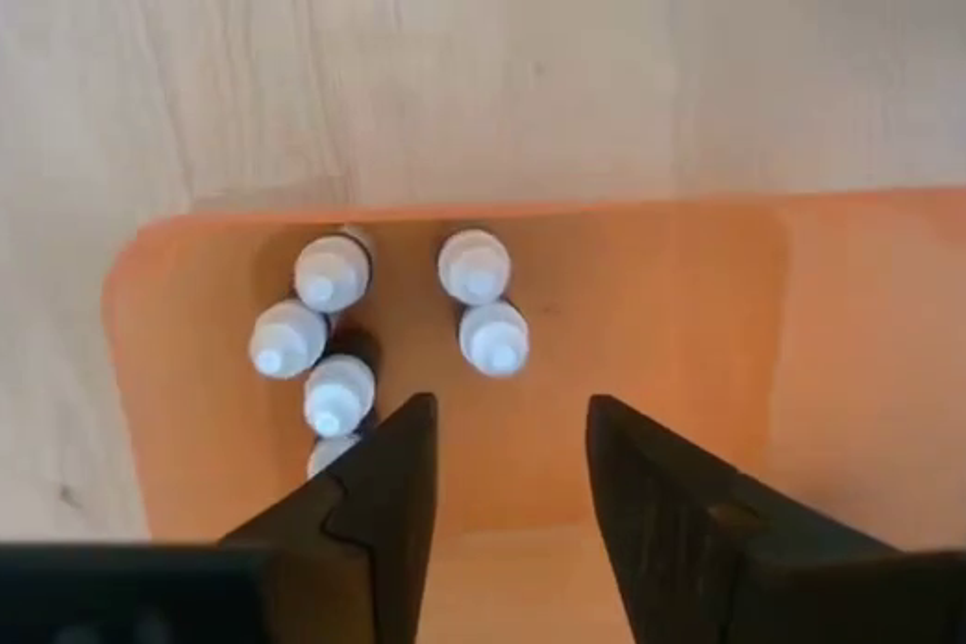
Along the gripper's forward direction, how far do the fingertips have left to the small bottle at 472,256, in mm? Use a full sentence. The small bottle at 472,256 lies ahead of the gripper tips, along the gripper axis, by 45 mm.
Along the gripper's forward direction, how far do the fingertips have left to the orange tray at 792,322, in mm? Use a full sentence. The orange tray at 792,322 lies ahead of the gripper tips, along the gripper axis, by 86 mm.
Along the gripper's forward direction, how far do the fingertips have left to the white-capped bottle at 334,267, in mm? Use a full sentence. The white-capped bottle at 334,267 lies ahead of the gripper tips, along the gripper axis, by 39 mm.
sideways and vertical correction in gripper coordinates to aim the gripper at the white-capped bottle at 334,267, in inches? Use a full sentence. To line the gripper up with the white-capped bottle at 334,267 in its own frame, it should move 1.6 in left and 0.9 in up.
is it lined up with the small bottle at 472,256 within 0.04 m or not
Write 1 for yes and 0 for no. 1
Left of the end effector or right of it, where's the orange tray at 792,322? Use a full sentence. The orange tray at 792,322 lies to the gripper's right.
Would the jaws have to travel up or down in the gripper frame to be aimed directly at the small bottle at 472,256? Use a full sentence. In gripper coordinates, pointing straight at the small bottle at 472,256 requires the gripper to move up.
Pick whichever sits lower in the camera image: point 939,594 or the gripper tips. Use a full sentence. In the camera image, point 939,594 appears lower than the gripper tips.
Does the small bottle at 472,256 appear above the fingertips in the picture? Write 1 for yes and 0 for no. 1.
